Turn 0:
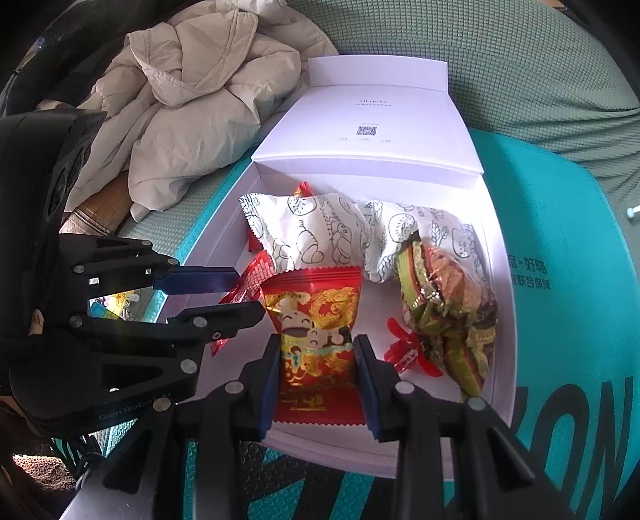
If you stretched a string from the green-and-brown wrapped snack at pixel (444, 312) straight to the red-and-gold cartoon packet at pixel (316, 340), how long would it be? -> 59 millimetres
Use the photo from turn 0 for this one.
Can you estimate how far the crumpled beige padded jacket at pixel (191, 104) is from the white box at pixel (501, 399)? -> 466 millimetres
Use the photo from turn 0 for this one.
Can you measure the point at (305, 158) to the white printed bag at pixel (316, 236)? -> 104 millimetres
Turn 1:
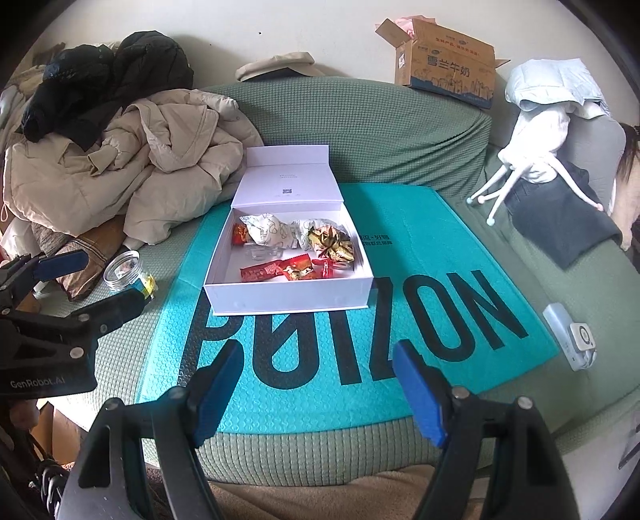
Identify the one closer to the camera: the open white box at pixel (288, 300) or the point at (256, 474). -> the point at (256, 474)
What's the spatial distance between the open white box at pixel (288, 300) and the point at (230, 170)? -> 402 millimetres
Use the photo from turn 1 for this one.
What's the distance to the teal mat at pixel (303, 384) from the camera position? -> 260 millimetres
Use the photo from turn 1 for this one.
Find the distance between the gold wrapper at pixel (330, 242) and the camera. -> 352 millimetres
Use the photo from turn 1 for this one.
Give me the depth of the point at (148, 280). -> 327 millimetres
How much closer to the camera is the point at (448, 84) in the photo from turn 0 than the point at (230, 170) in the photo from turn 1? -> 268 millimetres
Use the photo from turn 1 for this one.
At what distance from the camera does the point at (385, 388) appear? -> 255 millimetres
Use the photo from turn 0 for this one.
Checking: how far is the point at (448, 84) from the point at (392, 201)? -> 289 millimetres
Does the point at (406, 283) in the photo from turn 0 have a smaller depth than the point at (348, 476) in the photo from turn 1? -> yes
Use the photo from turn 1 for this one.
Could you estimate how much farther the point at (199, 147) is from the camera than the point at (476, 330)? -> 208 millimetres
